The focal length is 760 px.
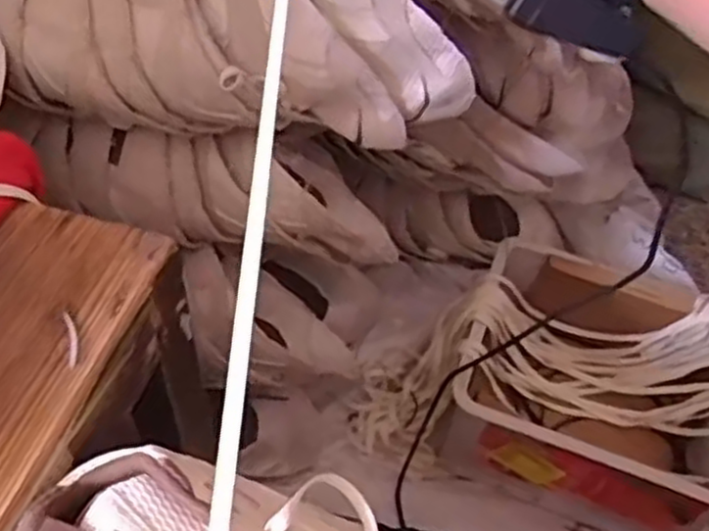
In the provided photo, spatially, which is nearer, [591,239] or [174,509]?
[174,509]

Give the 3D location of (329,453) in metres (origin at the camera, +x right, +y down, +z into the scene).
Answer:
(-0.027, 0.203, 0.822)

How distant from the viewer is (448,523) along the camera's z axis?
0.796m

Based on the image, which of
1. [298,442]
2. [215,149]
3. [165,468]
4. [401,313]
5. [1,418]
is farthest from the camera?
[401,313]

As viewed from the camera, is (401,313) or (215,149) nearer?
(215,149)

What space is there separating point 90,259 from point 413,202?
0.578 m

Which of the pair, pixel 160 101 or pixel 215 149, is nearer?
pixel 160 101

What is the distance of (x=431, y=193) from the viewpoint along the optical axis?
937mm

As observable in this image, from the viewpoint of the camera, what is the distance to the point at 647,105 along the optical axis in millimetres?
1151

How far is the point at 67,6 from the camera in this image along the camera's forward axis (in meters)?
0.507

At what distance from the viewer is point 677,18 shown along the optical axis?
398 millimetres

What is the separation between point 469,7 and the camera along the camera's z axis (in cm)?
70.9

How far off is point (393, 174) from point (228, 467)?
0.653 meters

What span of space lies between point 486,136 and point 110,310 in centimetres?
51.5

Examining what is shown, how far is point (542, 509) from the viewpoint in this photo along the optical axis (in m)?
0.856

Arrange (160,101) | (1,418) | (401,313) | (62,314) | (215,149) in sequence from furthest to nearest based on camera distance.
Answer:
(401,313)
(215,149)
(160,101)
(62,314)
(1,418)

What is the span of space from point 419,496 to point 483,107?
412mm

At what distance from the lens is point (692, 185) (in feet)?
4.049

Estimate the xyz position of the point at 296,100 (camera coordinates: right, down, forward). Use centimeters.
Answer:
(-4.5, -12.7, 58.7)

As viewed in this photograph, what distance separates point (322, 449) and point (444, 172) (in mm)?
345

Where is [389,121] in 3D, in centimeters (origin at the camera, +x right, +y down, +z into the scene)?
(2.7, -11.5, 61.7)

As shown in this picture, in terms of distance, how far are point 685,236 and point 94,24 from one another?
0.953 m

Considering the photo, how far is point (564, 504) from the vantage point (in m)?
0.861
